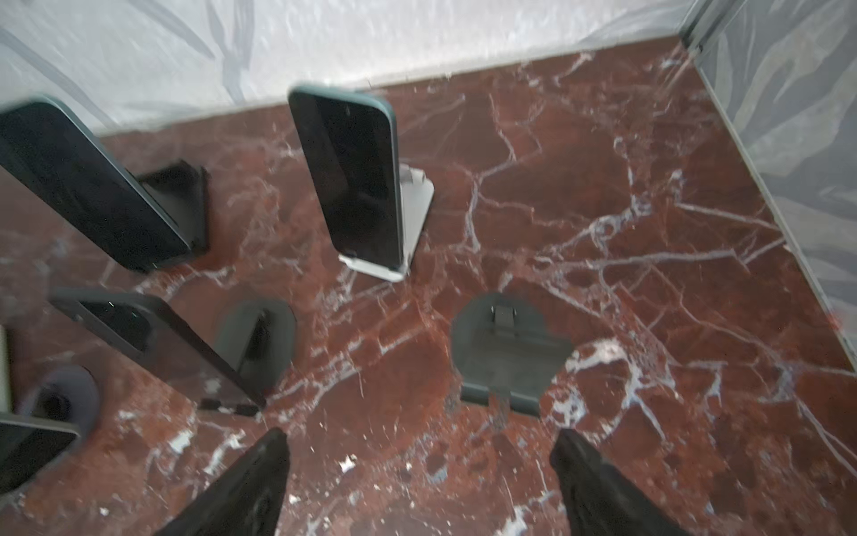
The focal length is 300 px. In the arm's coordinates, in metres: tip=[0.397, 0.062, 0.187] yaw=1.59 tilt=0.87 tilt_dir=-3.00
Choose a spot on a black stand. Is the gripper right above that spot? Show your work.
Black stand: at (510, 358)
Spot straight below the gripper: (444, 418)
Offset right in the picture ≈ 0.049 m
Offset up in the picture ≈ 0.036 m
Picture right, in the arm's axes = (cos(yaw), sin(yaw)) = (cos(1.59), sin(1.59)) = (-0.019, 1.000)
Picture up, in the arm's axes = (-sin(yaw), cos(yaw)) = (-1.000, -0.019)
Move = offset right × picture right + offset up × picture up = 0.049 × (-0.019, 1.000) + 0.036 × (-1.000, -0.019) = (-0.037, 0.048) m
Goal = tip + move = (0.397, 0.062) + (-0.037, 0.048) = (0.360, 0.110) m
Distance to move = √((-0.037)² + 0.048²) = 0.061 m
Lined up (within 0.02 m)? 0.061 ≥ 0.02, so no
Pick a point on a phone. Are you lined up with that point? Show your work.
Phone: at (343, 121)
Spot straight below the gripper: (444, 418)
Offset right in the picture ≈ -0.046 m
Offset up in the picture ≈ 0.160 m
Picture right, in the arm's axes = (cos(yaw), sin(yaw)) = (cos(1.59), sin(1.59)) = (-0.019, 1.000)
Picture up, in the arm's axes = (-sin(yaw), cos(yaw)) = (-1.000, -0.019)
Move = offset right × picture right + offset up × picture up = -0.046 × (-0.019, 1.000) + 0.160 × (-1.000, -0.019) = (-0.159, -0.049) m
Goal = tip + move = (0.397, 0.062) + (-0.159, -0.049) = (0.238, 0.013) m
Distance to move = √((-0.159)² + (-0.049)²) = 0.166 m
Lined up (within 0.02 m)? 0.166 ≥ 0.02, so no
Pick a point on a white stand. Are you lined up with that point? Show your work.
White stand: at (418, 188)
Spot straight below the gripper: (444, 418)
Offset right in the picture ≈ -0.018 m
Offset up in the picture ≈ 0.206 m
Picture right, in the arm's axes = (cos(yaw), sin(yaw)) = (cos(1.59), sin(1.59)) = (-0.019, 1.000)
Picture up, in the arm's axes = (-sin(yaw), cos(yaw)) = (-1.000, -0.019)
Move = offset right × picture right + offset up × picture up = -0.018 × (-0.019, 1.000) + 0.206 × (-1.000, -0.019) = (-0.206, -0.022) m
Goal = tip + move = (0.397, 0.062) + (-0.206, -0.022) = (0.191, 0.040) m
Distance to move = √((-0.206)² + (-0.022)²) = 0.207 m
Lined up (within 0.02 m)? 0.207 ≥ 0.02, so no
